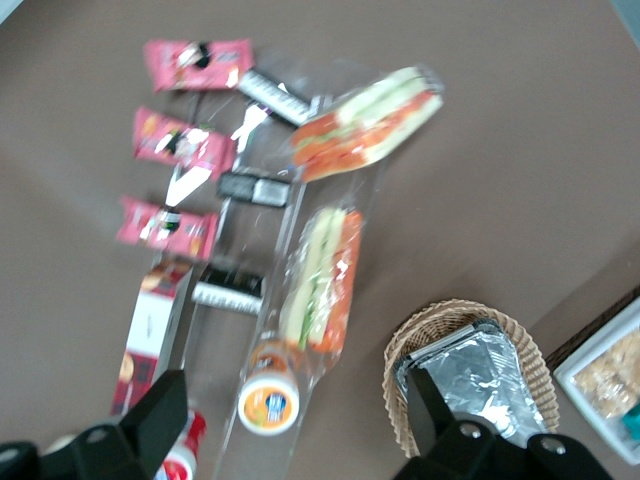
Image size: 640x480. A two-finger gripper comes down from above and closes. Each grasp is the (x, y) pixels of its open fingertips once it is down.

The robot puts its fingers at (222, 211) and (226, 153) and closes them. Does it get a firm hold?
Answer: Yes

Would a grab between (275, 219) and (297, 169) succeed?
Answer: No

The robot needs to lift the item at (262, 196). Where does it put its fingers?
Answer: [[254, 211], [261, 164]]

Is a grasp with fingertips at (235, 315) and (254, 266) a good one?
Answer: Yes

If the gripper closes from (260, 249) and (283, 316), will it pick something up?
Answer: No

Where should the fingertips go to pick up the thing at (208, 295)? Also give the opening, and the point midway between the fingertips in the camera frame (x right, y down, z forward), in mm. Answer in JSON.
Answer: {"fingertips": [[228, 314], [245, 262]], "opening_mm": 67, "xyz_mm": [-101, 56, 445]}

